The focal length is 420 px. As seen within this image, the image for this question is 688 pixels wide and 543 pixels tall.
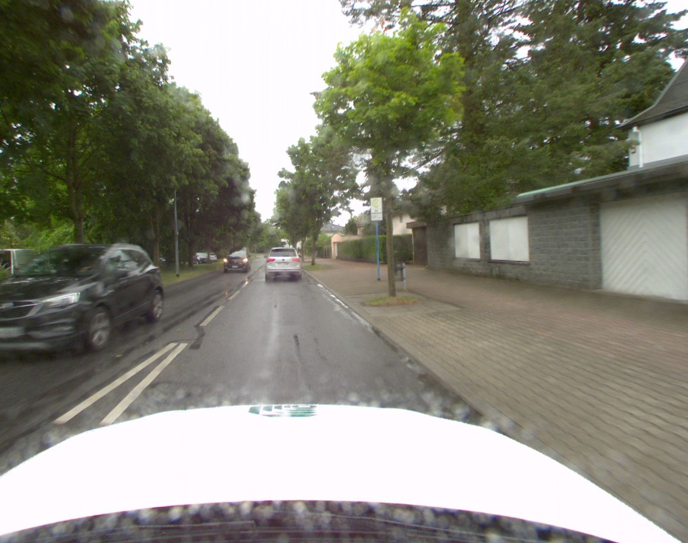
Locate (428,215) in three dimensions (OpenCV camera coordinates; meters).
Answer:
(3.50, -2.47, 19.05)

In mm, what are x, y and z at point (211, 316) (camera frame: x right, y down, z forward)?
(-2988, 993, 9004)

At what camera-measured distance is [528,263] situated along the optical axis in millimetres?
13551

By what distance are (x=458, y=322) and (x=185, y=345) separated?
487 cm

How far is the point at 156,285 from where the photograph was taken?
829cm

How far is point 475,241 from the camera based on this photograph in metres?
17.0

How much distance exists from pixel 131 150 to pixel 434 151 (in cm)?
1662

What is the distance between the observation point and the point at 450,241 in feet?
62.4

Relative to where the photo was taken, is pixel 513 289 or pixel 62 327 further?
pixel 513 289

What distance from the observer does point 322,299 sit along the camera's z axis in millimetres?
12209

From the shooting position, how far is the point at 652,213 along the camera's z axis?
31.7 ft

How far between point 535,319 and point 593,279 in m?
4.08

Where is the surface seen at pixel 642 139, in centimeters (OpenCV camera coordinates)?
(1043, -473, 1667)

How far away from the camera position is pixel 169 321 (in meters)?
8.40

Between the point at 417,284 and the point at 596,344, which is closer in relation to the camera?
the point at 596,344

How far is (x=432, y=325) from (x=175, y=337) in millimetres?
4529

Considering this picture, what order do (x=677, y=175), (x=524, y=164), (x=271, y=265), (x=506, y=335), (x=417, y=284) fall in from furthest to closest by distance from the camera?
(x=271, y=265) > (x=524, y=164) > (x=417, y=284) > (x=677, y=175) > (x=506, y=335)

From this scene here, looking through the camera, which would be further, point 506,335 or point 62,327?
point 506,335

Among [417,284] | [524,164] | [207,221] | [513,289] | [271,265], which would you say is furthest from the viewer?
[207,221]

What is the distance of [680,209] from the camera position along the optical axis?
29.9ft

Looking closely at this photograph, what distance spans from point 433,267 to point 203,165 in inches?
600

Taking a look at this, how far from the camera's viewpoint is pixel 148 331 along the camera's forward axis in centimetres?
723

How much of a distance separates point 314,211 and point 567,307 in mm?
27687
